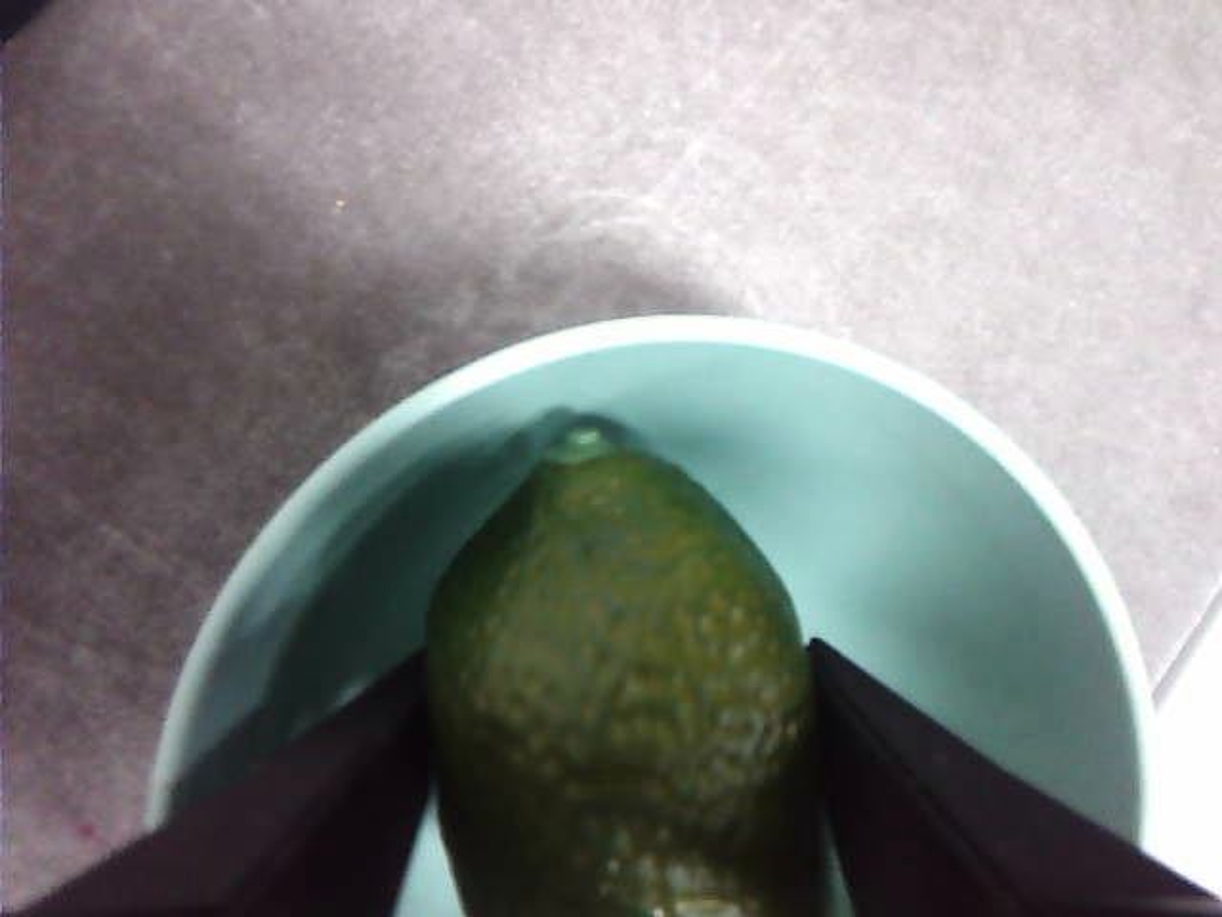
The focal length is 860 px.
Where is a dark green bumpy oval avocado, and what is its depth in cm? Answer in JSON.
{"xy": [621, 702], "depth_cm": 9.4}
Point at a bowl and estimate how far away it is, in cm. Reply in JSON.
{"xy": [923, 545], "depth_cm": 13.6}
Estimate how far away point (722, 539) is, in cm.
10.6
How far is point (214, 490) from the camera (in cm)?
14.7
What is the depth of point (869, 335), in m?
0.173
